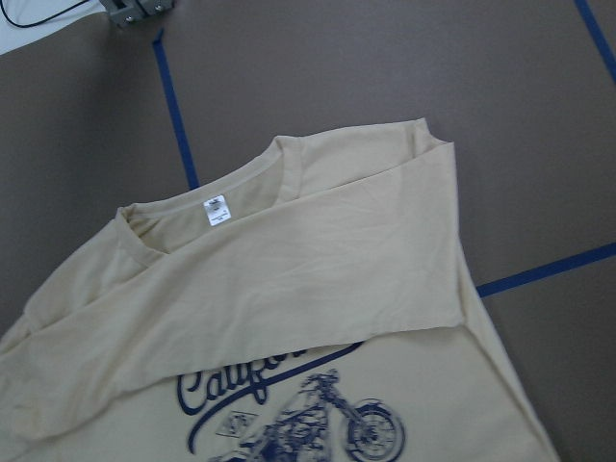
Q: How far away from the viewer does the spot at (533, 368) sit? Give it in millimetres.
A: 364 mm
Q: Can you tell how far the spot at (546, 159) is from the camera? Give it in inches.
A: 15.5 in
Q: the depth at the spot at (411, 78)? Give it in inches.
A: 16.7 in
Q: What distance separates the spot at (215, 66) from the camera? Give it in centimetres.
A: 45.4 cm
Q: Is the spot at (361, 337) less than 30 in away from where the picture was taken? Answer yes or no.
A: yes
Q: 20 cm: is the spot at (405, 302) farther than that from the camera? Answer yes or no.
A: yes
